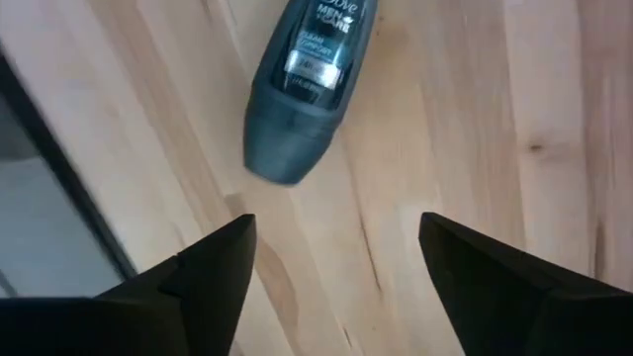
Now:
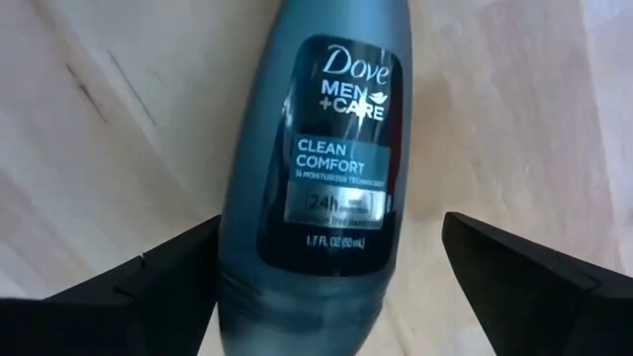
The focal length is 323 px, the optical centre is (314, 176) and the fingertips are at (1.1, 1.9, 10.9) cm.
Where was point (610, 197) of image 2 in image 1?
[514, 125]
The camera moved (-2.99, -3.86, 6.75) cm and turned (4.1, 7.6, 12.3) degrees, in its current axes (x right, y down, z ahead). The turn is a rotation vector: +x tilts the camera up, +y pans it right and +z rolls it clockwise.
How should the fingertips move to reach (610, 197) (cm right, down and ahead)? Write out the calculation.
Same point in image 1: (514, 125)
Lens distortion: small
Without the rotation = (514, 125) rotated by (-4.1, -7.6, -12.3) degrees = (446, 117)
Disparity in x = 446 − 610 = -164 px
Pixels from centre = 446 − 314 = 132 px
Depth = (focal length × move right − pixels from centre × move ahead) / disparity = (323 × (-2.99) − 132 × 6.75) / (-164) = (-965.77 − 891) / (-164) = -1856.77 / (-164) = 11.3 cm
Right of the camera = (x − centre x) × depth / focal length = (610 − 314) × 11.3 / 323 = 10.4 cm
Down from the camera = (y − centre y) × depth / focal length = (197 − 176) × 11.3 / 323 = 0.7 cm
From the fingertips = (right, down, depth) − fingertips = (10.4, 0.7, 11.3) − (1.1, 1.9, 10.9) = (9.3, -1.2, 0.4) cm
Between the fingers? no
